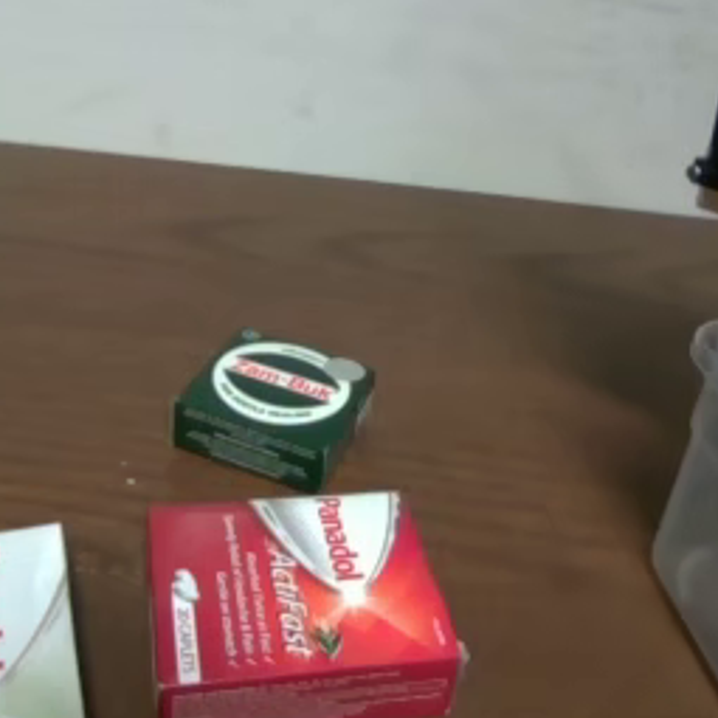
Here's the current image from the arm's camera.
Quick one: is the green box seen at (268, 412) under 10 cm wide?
Yes
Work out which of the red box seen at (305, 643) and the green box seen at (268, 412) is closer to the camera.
The red box
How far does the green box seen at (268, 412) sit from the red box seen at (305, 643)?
11.3 cm
